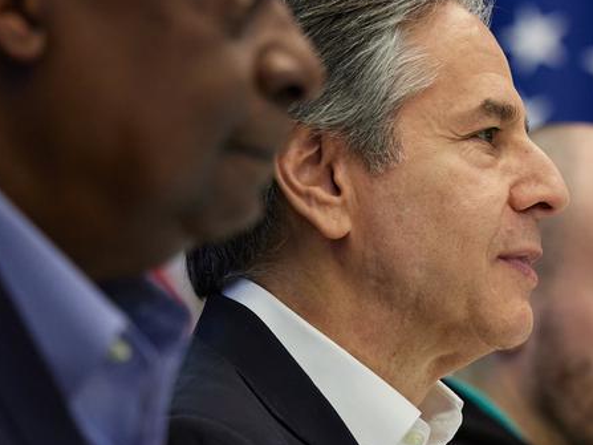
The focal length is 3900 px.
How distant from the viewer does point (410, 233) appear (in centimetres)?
378

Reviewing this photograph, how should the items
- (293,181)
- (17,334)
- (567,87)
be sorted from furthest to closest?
(567,87) > (293,181) > (17,334)

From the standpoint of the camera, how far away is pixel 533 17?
27.7 ft

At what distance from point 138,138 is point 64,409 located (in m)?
0.17

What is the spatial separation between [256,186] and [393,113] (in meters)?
1.45

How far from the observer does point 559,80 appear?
8458 mm

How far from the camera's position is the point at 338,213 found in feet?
12.4

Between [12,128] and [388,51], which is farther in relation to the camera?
[388,51]

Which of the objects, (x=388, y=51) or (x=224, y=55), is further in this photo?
(x=388, y=51)

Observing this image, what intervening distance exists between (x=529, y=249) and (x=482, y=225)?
9 cm

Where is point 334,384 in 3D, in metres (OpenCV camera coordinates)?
(0.04, 0.15, 3.64)

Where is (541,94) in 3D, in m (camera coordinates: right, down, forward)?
(0.53, -0.27, 8.40)

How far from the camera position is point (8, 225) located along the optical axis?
7.08 feet

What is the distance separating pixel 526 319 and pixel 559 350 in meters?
1.86

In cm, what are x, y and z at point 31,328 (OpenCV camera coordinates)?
(-15, 6, 219)

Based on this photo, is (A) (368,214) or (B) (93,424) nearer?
(B) (93,424)

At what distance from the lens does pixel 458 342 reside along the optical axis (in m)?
3.80

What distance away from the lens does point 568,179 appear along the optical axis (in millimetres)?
5839

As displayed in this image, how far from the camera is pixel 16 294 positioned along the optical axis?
2.19m

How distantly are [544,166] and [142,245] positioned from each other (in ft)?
5.42

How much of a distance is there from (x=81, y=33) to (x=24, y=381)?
198mm

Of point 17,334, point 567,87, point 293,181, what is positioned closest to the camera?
point 17,334

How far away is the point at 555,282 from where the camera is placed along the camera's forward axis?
5.77 m
